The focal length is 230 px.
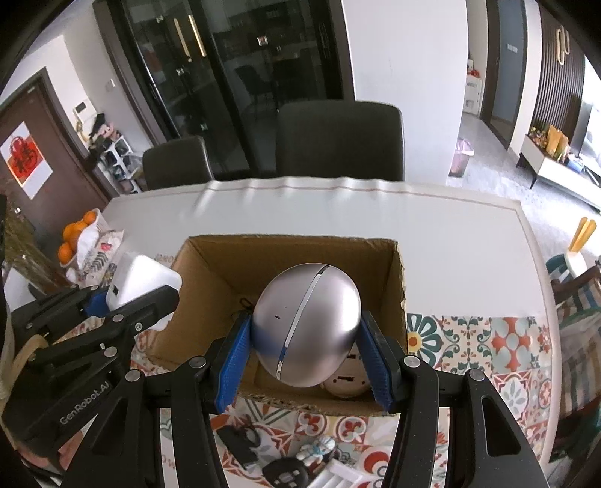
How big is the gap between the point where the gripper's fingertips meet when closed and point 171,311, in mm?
88

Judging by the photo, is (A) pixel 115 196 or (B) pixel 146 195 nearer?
(B) pixel 146 195

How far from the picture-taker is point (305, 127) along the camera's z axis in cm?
59.0

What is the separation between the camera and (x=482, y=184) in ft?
4.56

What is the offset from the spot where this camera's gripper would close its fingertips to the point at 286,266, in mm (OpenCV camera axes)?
(-22, -27, 131)

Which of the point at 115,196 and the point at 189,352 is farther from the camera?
the point at 115,196

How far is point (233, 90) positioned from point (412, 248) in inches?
57.09

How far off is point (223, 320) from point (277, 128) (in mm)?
570

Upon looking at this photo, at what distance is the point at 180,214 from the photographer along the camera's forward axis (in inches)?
21.34

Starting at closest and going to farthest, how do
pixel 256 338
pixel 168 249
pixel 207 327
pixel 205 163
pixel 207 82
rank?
pixel 256 338, pixel 207 327, pixel 168 249, pixel 205 163, pixel 207 82

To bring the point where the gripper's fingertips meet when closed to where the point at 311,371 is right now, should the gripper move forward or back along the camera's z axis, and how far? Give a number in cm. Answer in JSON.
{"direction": "back", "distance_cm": 3.1}

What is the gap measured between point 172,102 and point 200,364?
2.00 meters

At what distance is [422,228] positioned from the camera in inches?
15.17

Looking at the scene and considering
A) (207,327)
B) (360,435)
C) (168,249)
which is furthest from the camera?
(168,249)

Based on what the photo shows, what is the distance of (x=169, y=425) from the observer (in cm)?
25.7

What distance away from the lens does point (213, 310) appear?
30.5cm

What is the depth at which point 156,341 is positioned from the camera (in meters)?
0.19

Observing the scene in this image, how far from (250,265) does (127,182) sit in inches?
82.79

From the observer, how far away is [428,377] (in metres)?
0.06

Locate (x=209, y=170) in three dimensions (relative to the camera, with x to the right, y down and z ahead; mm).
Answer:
(-285, -265, 617)

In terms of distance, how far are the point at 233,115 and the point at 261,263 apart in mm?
1479

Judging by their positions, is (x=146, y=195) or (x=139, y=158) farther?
(x=139, y=158)

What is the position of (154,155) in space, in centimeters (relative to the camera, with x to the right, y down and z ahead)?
(-53.7, -37.0, 64.6)

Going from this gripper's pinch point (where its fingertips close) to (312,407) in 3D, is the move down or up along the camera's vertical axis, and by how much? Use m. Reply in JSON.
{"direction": "down", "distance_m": 0.067}

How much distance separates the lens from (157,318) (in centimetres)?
11.5

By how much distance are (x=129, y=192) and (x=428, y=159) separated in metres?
2.42

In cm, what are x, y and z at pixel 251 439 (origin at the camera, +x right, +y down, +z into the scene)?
(-7.2, 24.7, 24.0)
